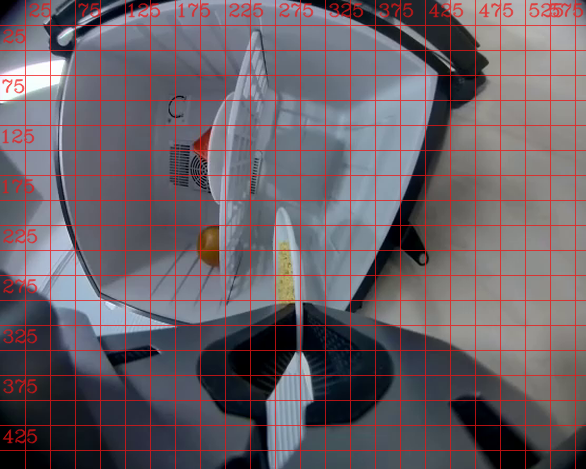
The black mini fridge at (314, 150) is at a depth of 11.7 inches.
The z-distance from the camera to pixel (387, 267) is 8.1 inches.
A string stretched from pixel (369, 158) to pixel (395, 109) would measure 2.9 inches.
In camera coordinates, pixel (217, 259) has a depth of 9.9 inches.
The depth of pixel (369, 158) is 7.5 inches.
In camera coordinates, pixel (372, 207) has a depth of 7.0 inches.
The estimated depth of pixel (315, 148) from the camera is 11.7 inches.
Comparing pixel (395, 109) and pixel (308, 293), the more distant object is pixel (308, 293).
